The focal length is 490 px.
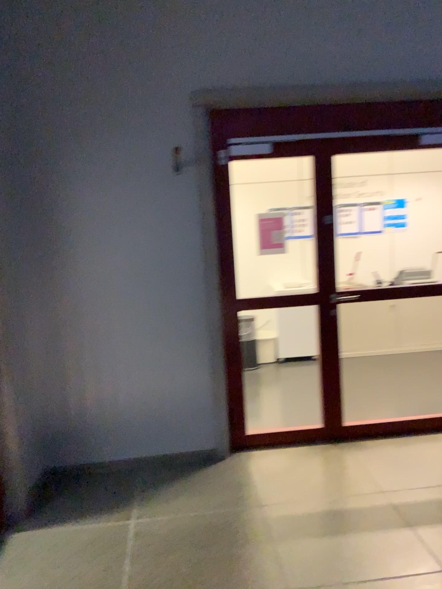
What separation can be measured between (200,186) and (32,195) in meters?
1.08

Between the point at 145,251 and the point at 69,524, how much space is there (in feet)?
5.53

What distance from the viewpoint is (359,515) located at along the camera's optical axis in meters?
2.64

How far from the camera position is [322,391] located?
3596 millimetres

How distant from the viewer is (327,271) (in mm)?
3439

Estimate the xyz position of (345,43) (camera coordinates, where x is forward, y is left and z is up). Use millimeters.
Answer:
(3215, -825, 1610)

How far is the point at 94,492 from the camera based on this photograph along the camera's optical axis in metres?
3.07

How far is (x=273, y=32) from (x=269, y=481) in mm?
2876

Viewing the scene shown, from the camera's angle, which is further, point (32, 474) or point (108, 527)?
point (32, 474)

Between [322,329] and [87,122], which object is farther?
[322,329]

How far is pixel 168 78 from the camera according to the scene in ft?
10.3

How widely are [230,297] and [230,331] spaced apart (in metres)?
0.24

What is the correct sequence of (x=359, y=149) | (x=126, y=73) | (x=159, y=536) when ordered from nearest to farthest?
(x=159, y=536) → (x=126, y=73) → (x=359, y=149)

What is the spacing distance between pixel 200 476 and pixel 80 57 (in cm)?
279

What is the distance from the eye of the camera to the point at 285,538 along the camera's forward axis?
249 cm

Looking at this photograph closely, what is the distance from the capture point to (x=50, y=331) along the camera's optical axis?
3.24 metres

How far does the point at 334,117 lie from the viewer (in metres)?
3.34

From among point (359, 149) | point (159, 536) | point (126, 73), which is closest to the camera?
point (159, 536)

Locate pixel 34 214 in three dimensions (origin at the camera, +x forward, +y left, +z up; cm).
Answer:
(314, 119, 48)

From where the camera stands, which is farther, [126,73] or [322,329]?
[322,329]

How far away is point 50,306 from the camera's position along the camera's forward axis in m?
3.22

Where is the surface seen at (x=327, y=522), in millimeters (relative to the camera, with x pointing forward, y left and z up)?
(2598, -569, -1248)

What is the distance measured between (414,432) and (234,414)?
4.40 feet
